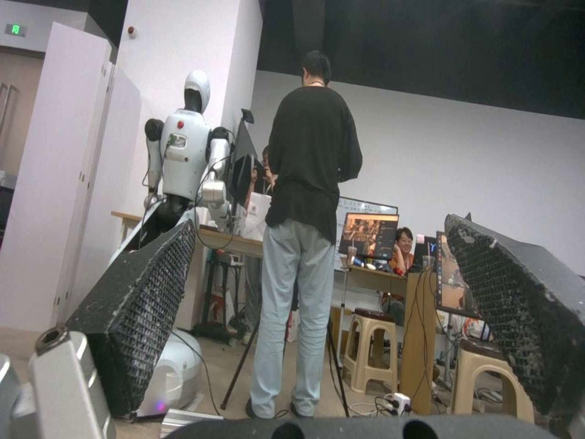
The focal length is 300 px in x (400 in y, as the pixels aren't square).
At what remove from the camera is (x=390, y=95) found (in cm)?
419.1

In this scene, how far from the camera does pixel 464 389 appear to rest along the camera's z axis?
4.423 feet

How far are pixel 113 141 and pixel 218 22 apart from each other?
107.7 centimetres

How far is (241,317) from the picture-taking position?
9.088ft

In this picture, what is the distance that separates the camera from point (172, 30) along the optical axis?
93.73 inches

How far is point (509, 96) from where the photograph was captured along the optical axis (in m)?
3.966

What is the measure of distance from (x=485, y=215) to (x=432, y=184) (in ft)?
2.455

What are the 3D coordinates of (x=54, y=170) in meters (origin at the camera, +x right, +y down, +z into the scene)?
(-1.437, -0.223, 1.768)

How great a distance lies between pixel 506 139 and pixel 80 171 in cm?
475.4

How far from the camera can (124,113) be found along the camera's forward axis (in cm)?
211.8

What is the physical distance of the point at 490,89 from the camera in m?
3.981

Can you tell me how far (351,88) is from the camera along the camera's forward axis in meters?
4.243

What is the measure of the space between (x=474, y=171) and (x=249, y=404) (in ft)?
12.698

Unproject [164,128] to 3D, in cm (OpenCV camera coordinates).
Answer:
(-68.9, -36.5, 157.5)

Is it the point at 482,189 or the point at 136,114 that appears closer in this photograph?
the point at 136,114

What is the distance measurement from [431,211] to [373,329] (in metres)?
2.468

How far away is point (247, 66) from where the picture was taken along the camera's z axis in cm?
283.4

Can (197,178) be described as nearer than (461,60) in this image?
Yes

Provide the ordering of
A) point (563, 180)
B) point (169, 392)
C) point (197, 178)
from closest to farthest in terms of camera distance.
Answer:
point (169, 392), point (197, 178), point (563, 180)

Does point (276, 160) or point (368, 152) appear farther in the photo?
point (368, 152)

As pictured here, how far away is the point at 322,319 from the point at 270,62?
361.7 cm

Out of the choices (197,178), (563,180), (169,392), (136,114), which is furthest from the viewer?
(563,180)

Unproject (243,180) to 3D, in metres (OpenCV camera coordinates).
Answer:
(-0.424, -0.251, 2.517)
